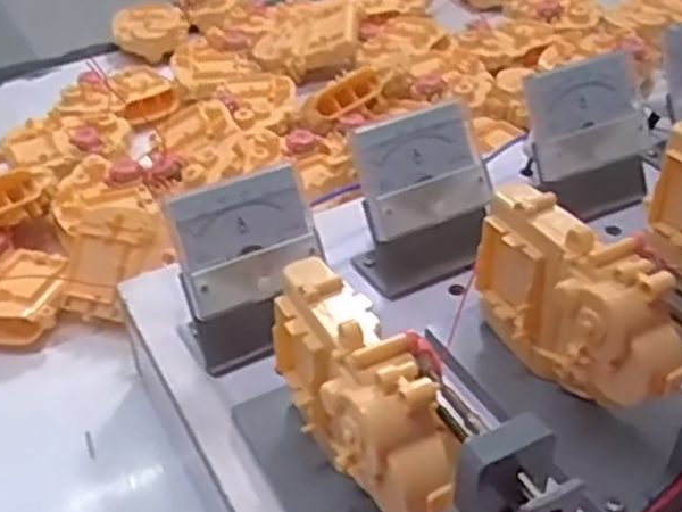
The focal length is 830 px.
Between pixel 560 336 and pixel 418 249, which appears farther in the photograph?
pixel 418 249

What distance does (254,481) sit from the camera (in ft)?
1.086

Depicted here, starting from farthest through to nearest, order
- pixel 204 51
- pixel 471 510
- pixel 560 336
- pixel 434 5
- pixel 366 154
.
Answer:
pixel 434 5 > pixel 204 51 > pixel 366 154 > pixel 560 336 > pixel 471 510

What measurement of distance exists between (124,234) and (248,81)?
0.254 m

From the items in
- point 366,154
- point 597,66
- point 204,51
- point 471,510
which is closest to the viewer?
point 471,510

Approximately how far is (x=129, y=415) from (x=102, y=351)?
0.196ft

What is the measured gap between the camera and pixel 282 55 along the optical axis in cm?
74.7

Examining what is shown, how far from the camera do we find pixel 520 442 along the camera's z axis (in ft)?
0.798

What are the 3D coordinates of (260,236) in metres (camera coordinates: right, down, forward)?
(-0.037, -0.009, 0.376)

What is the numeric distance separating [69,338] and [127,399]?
6.9cm

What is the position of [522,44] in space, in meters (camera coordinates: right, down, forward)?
(0.160, -0.187, 0.746)

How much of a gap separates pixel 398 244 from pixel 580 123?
0.125 metres

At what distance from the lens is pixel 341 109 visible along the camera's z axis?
2.100 ft

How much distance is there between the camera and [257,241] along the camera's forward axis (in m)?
0.376

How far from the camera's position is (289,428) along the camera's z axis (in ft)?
1.119

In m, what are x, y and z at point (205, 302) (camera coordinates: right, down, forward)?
(-0.059, 0.020, 0.360)

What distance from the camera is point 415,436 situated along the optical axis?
0.861 ft

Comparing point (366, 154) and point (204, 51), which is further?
point (204, 51)

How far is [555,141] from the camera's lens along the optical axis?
445mm

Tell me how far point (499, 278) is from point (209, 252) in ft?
0.420

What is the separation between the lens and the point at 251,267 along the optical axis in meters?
0.367

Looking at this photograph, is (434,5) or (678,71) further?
(434,5)

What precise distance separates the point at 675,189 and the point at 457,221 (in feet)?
0.324
